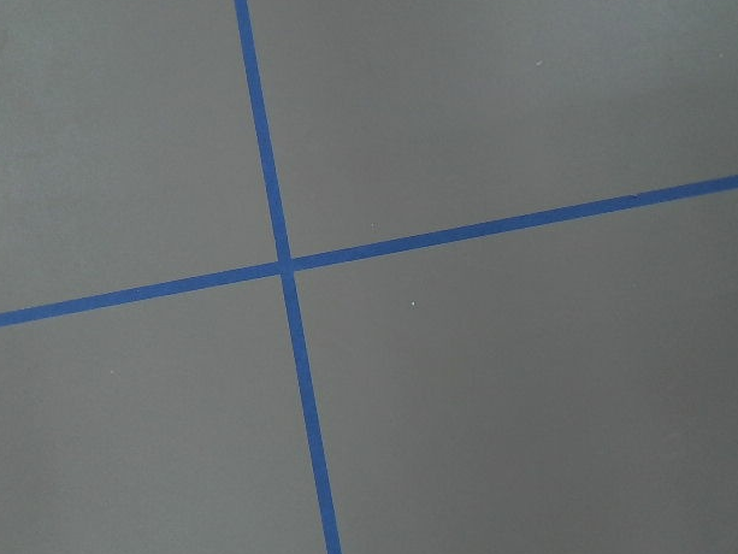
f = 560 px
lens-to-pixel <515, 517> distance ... 40.3 centimetres
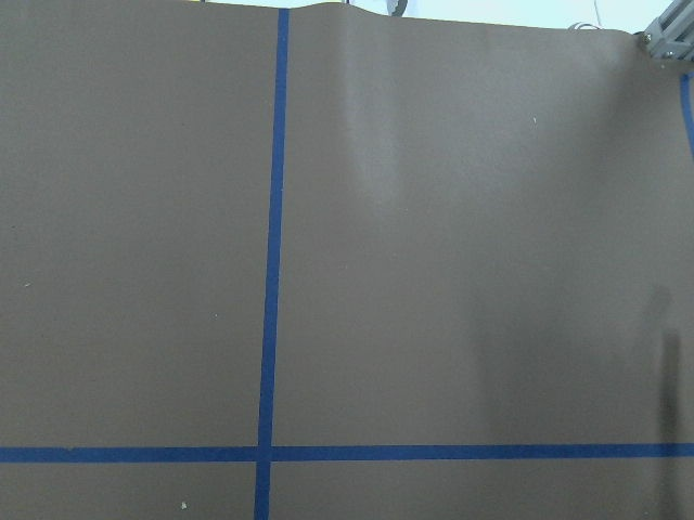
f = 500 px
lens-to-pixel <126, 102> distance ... 43.5 centimetres
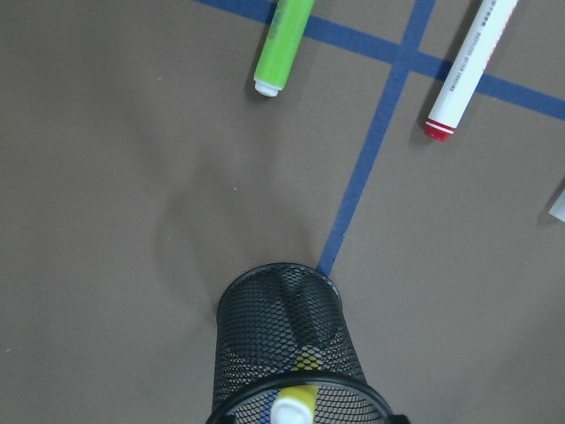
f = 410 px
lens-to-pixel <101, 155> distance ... 21.9 centimetres
